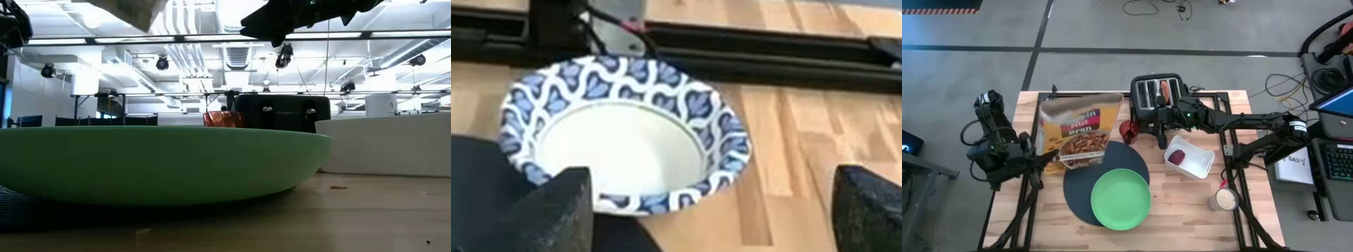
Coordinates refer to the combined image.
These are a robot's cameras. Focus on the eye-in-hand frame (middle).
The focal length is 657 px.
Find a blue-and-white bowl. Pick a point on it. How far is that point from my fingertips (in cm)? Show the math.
Where the fingertips would meet: at (726, 201), depth ≈ 10.9 cm
Blue-and-white bowl: at (624, 142), depth ≈ 53.5 cm
Forward = object depth - fingertip depth = 53.5 - 10.9 = 42.6 cm
Right of the fingertips ≈ -4.2 cm
Down from the fingertips ≈ 2.5 cm
Total distance = √(forward² + right² + down²) = √(42.6² + (-4.2)² + 2.5²) = 42.9 cm
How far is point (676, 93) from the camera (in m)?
0.554
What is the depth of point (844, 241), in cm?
10.0
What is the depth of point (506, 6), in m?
0.707
